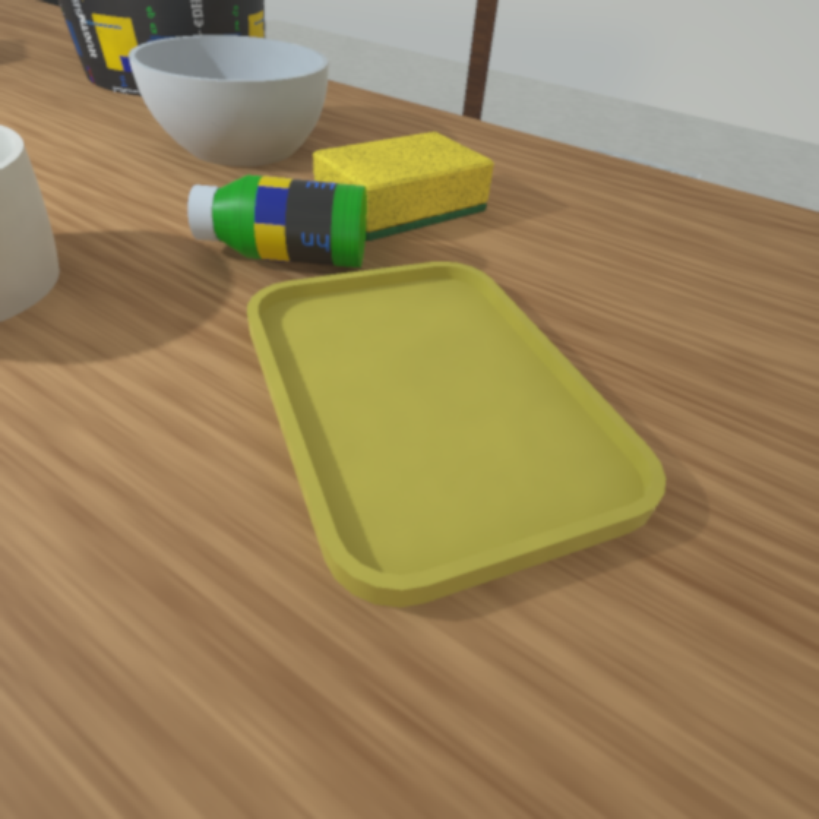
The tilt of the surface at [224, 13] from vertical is 4°.
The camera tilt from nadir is 47°.
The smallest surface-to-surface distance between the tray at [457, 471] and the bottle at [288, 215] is 0.9 cm.
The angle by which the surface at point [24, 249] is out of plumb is 4°.
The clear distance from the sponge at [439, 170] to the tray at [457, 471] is 5.2 cm.
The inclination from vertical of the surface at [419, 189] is 0°.
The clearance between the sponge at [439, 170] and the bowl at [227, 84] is 5.4 cm.
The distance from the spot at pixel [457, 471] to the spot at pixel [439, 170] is 23.1 cm.
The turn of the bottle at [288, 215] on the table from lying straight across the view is 3°.
